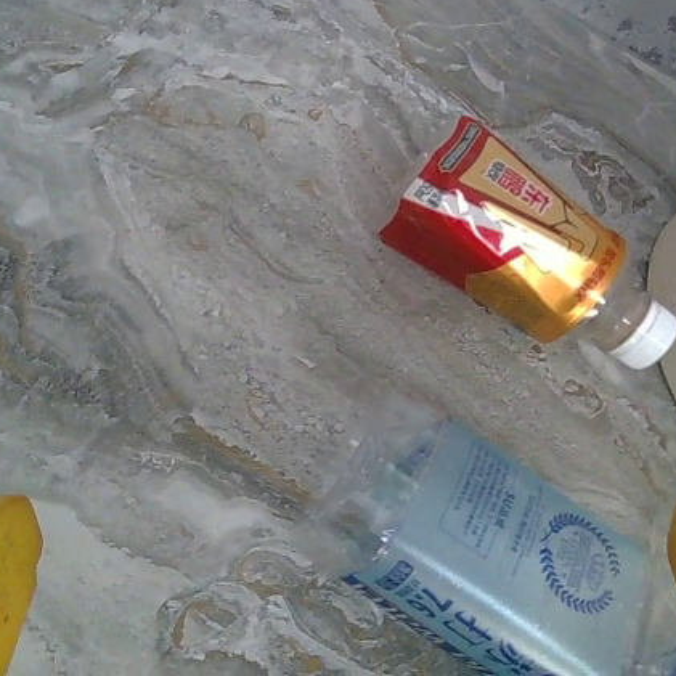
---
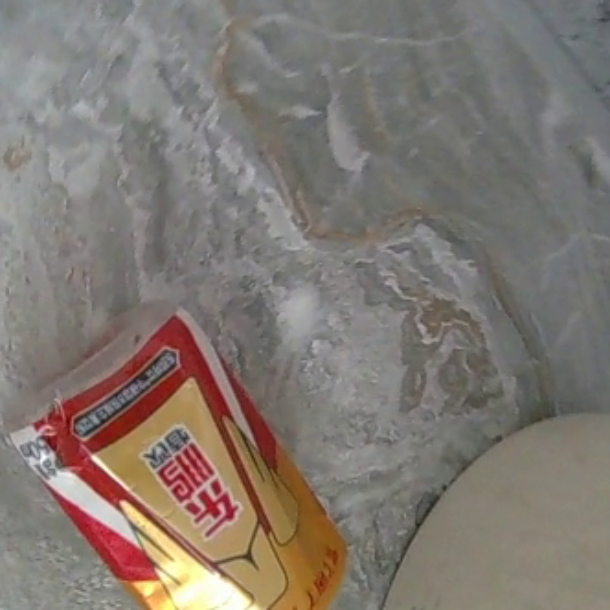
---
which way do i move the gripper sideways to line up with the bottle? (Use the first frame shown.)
right
